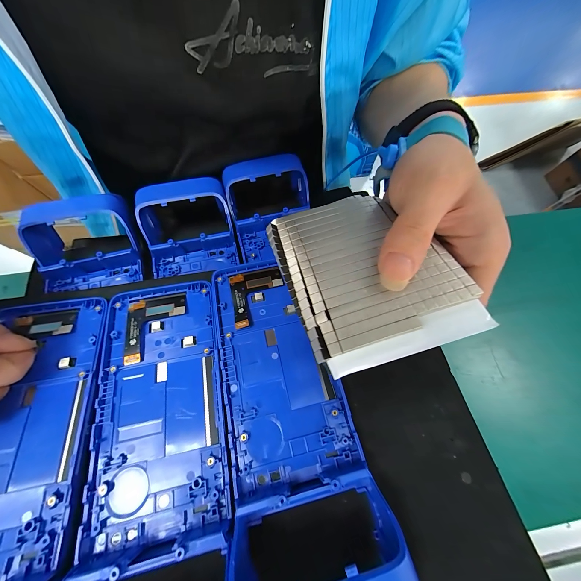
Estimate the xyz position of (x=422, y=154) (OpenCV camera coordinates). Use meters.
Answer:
(0.079, -0.081, 0.146)

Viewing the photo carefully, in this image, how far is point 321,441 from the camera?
15.7 centimetres

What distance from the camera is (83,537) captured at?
132mm

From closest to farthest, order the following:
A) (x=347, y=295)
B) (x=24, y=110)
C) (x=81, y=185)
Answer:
(x=347, y=295) → (x=24, y=110) → (x=81, y=185)

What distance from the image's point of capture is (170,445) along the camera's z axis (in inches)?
6.17

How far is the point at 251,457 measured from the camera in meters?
0.154

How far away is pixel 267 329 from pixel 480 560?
188 mm

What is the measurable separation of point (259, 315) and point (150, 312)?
8.6 cm

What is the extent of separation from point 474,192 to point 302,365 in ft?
0.494

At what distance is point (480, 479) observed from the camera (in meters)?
0.154

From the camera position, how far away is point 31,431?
6.17 inches

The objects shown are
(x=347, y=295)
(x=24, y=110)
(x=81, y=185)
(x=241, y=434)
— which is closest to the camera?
(x=347, y=295)

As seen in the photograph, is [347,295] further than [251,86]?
No

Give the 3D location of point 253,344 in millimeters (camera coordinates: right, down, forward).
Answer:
(-28, 41, 188)

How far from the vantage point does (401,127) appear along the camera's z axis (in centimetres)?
19.4

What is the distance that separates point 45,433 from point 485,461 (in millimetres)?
284

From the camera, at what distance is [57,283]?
0.226m

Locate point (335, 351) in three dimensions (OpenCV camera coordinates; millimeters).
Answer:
(23, 31, 125)

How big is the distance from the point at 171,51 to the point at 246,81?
0.153ft

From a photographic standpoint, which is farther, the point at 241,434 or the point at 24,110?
the point at 24,110

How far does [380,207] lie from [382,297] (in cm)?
7.3

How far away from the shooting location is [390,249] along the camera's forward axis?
5.26 inches
